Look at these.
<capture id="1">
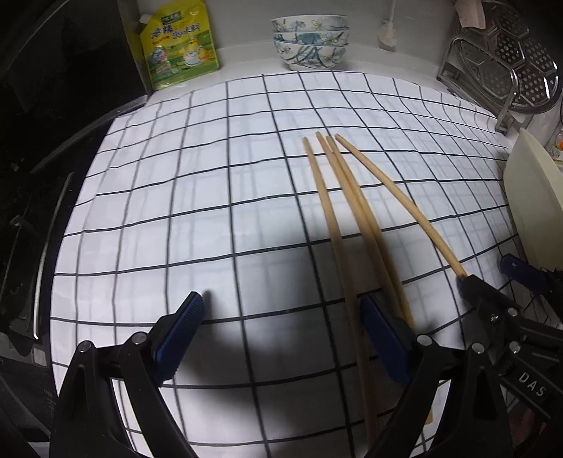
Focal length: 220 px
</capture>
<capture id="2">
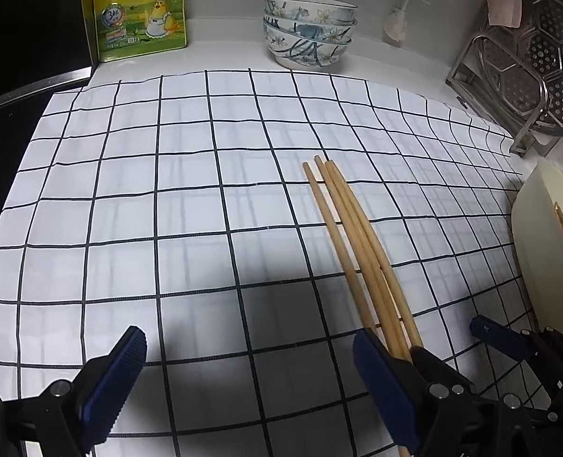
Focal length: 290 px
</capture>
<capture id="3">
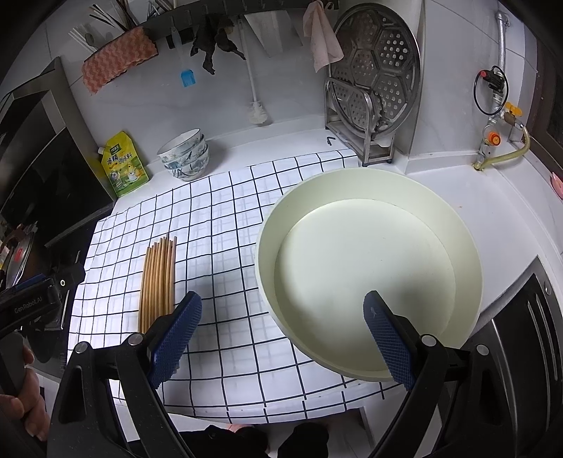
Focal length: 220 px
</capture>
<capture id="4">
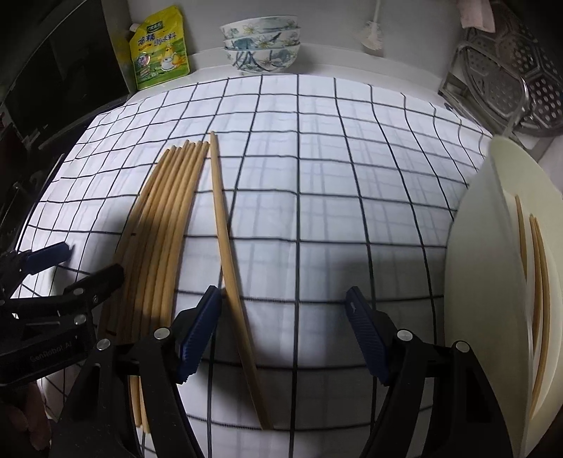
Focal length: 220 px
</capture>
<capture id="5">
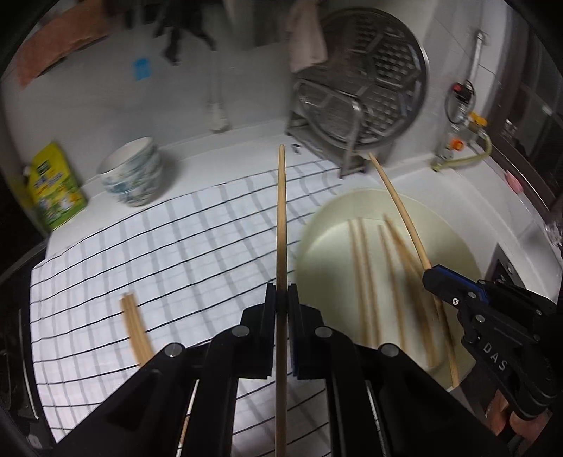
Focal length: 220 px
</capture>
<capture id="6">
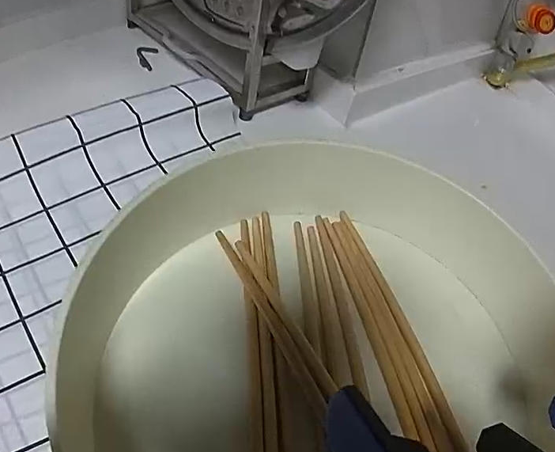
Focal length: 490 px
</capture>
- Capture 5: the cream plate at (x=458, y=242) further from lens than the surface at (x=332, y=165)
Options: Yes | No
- No
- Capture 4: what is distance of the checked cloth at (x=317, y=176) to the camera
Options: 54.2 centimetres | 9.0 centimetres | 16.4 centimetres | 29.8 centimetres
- 16.4 centimetres
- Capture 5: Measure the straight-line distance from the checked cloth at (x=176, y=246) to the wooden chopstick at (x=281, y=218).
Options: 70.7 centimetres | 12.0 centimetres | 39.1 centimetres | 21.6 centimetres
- 21.6 centimetres
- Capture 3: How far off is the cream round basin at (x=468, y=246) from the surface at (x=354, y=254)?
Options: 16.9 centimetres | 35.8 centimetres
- 16.9 centimetres
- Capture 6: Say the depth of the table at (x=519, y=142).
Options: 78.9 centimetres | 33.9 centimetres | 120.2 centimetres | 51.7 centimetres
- 51.7 centimetres
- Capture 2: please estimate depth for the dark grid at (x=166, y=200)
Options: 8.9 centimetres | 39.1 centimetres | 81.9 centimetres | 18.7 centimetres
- 18.7 centimetres
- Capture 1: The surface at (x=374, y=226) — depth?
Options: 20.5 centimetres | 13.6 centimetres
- 13.6 centimetres
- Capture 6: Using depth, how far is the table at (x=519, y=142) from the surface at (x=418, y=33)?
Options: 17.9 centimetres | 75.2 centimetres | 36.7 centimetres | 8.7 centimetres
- 17.9 centimetres
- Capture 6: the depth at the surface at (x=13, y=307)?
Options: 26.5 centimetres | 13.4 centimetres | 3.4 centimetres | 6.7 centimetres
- 26.5 centimetres
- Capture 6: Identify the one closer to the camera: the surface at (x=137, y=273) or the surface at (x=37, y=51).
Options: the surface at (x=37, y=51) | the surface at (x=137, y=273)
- the surface at (x=137, y=273)
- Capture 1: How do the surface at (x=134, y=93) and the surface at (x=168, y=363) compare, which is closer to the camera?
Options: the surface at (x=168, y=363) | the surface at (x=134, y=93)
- the surface at (x=168, y=363)
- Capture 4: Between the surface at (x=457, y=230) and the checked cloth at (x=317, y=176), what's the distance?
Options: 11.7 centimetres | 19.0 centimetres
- 11.7 centimetres
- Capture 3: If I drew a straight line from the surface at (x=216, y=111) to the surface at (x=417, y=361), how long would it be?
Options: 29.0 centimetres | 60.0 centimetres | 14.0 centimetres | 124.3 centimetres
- 60.0 centimetres
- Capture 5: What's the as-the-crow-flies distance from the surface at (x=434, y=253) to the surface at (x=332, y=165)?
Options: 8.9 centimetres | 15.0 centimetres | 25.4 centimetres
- 25.4 centimetres
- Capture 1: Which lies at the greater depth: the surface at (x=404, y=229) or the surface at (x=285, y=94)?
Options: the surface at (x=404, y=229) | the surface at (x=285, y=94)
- the surface at (x=285, y=94)
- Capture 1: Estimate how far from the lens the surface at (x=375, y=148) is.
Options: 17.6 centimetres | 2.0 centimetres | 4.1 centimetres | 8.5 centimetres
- 17.6 centimetres
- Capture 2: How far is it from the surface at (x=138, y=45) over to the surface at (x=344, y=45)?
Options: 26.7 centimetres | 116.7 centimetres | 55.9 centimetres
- 26.7 centimetres
